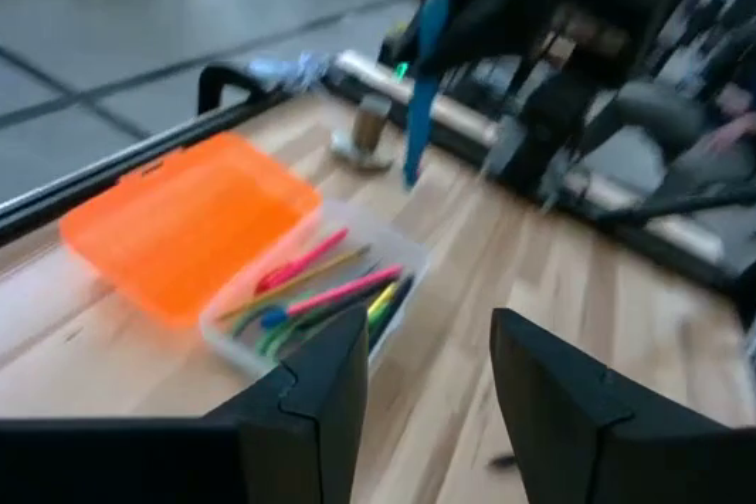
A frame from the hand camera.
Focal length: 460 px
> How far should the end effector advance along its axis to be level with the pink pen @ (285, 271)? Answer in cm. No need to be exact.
Looks like 31 centimetres.
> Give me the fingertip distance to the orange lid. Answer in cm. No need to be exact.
The fingertips are 40 centimetres from the orange lid.
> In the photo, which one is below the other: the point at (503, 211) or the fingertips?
The fingertips appear below the point at (503, 211) in the photo.
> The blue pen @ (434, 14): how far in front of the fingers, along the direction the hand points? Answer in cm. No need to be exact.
Around 19 centimetres to go.
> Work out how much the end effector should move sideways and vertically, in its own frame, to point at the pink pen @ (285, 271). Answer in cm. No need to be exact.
To center the pink pen @ (285, 271) on the tool axis, the gripper moves 11 centimetres to the left and 11 centimetres down.
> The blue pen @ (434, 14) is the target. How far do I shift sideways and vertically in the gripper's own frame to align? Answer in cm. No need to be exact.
Move 1 centimetre to the right and 9 centimetres up.
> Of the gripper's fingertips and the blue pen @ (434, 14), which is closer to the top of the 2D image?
The blue pen @ (434, 14) is nearer the top of the 2D image than the gripper's fingertips.
